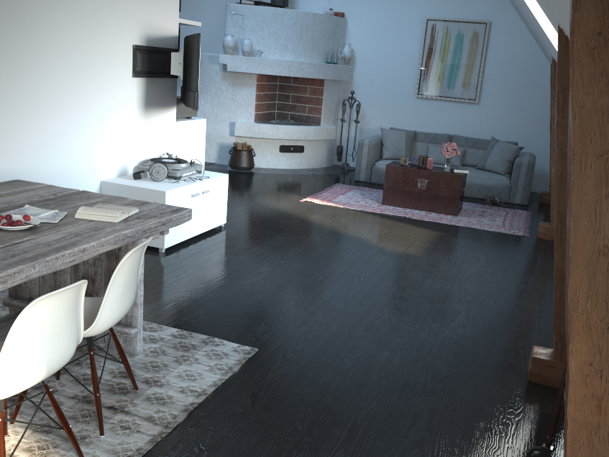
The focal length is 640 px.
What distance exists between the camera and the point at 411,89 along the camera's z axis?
9935 mm

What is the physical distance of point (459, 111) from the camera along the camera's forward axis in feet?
32.0

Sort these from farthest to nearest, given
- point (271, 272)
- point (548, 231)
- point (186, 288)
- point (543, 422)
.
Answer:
point (548, 231) → point (271, 272) → point (186, 288) → point (543, 422)

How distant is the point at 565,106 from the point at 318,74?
22.1 ft

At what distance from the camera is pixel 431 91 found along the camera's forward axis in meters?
9.80

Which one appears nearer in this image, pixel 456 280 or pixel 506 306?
pixel 506 306

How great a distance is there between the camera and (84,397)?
115 inches

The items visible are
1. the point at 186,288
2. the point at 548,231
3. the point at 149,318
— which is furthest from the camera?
the point at 548,231

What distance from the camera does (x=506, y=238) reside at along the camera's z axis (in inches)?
259

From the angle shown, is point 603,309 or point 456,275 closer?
point 603,309

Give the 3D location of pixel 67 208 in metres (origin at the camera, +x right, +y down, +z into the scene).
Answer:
(-1.15, -0.10, 3.13)

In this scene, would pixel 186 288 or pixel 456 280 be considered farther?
pixel 456 280

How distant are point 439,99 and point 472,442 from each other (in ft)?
25.3

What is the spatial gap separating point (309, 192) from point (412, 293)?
3629 mm

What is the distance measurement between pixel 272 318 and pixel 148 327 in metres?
0.76

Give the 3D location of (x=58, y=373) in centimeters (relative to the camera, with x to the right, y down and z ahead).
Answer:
(-116, 68, 303)

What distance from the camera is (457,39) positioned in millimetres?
9516

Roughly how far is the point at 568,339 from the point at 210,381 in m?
2.20

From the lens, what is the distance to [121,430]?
8.86 feet

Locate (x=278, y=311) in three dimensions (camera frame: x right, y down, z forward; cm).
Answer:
(-17, 54, 414)

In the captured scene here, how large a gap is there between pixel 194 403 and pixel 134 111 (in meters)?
3.25

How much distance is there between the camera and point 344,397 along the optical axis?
3.11 metres

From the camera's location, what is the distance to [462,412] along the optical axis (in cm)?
306
